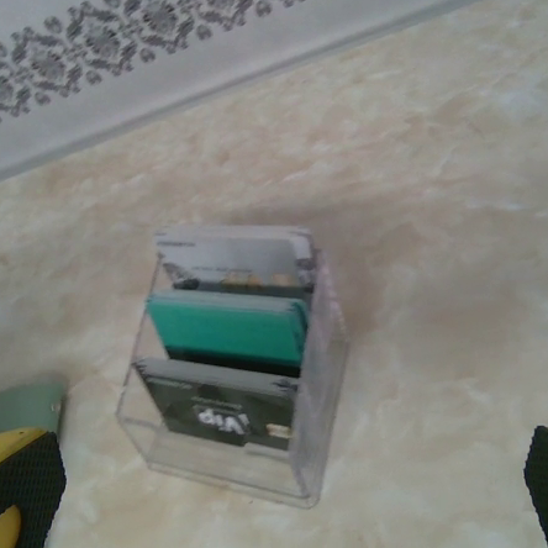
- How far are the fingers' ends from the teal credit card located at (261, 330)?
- roughly 0.148 metres
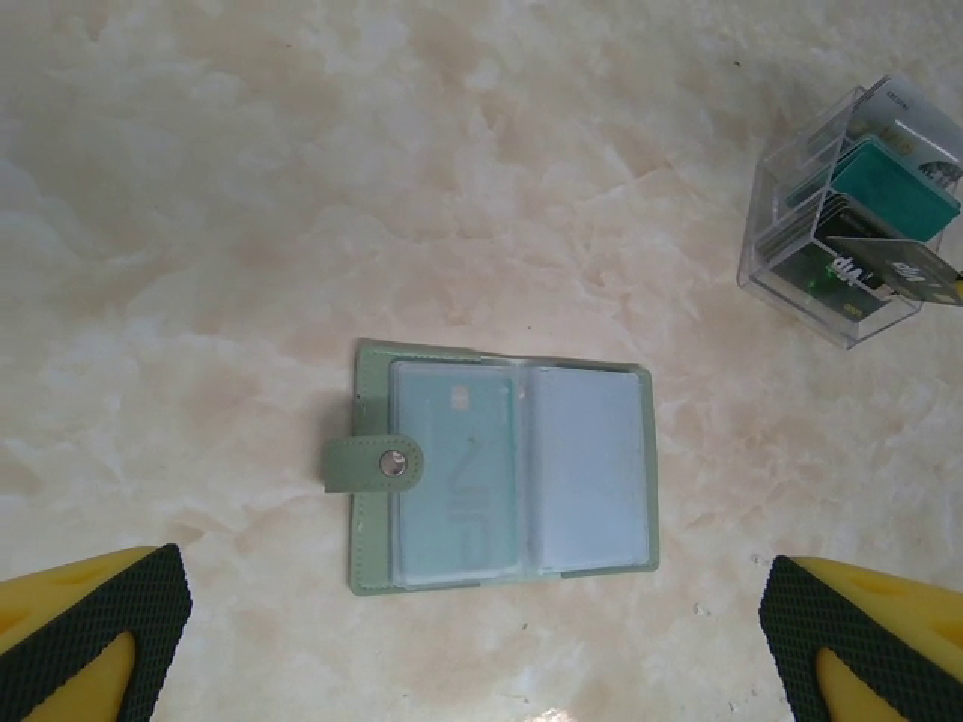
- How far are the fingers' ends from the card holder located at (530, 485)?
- roughly 0.187 metres
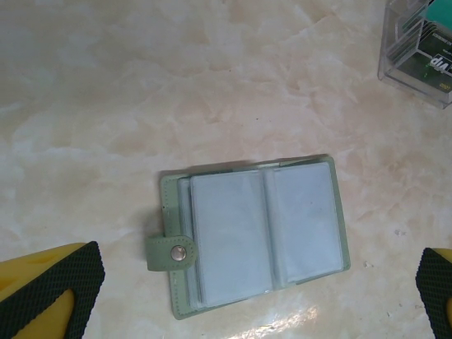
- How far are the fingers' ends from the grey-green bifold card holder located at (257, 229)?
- roughly 0.173 metres
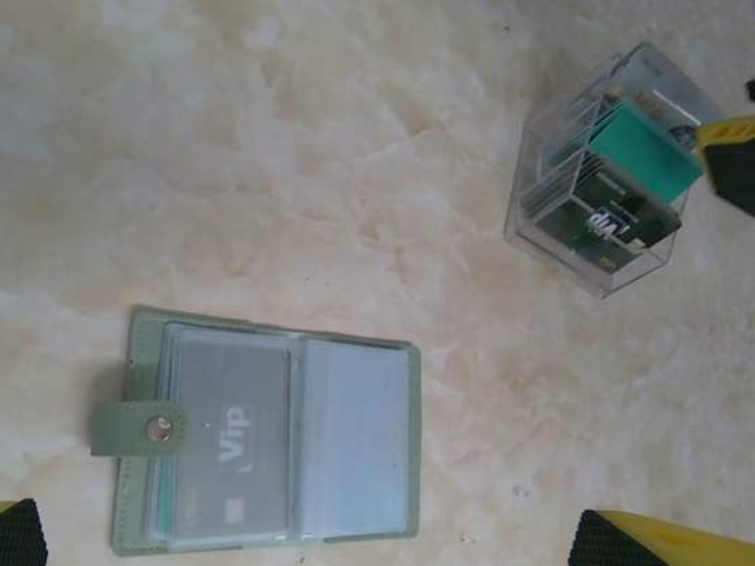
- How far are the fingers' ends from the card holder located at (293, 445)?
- roughly 0.172 metres
